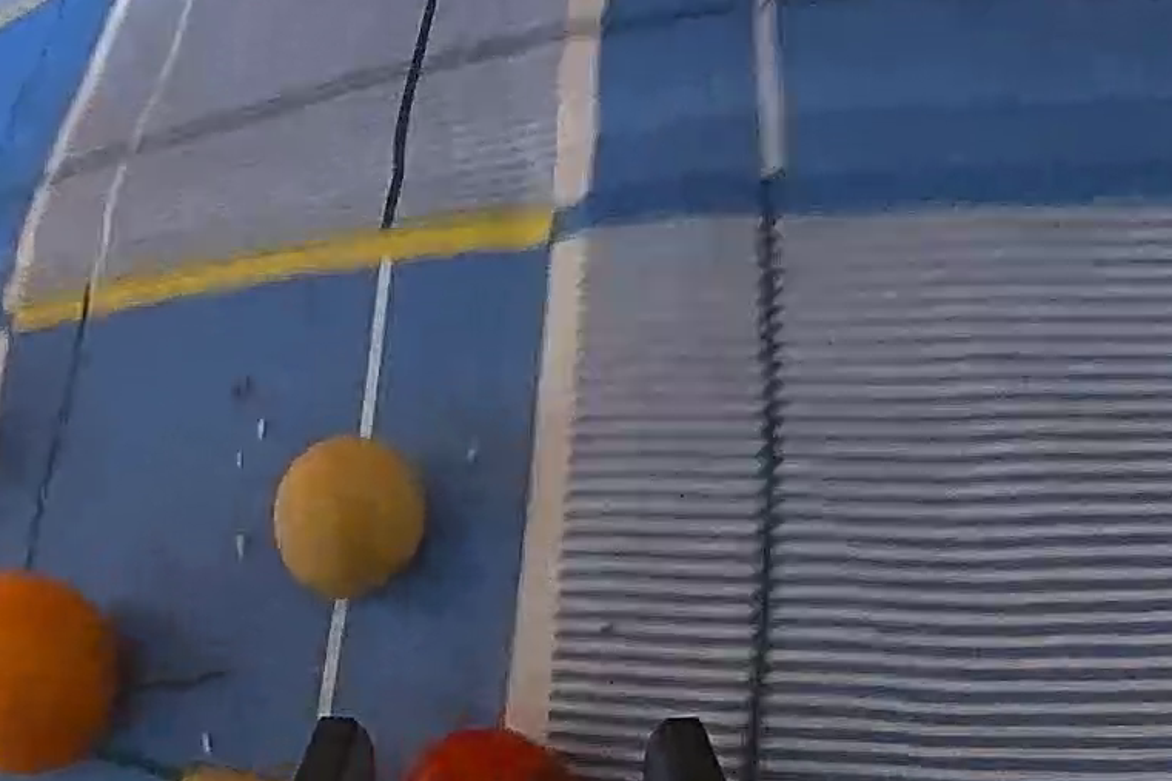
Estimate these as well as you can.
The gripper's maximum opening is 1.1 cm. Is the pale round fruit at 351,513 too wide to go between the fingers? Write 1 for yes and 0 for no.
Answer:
1
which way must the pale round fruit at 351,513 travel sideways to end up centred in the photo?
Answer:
Right
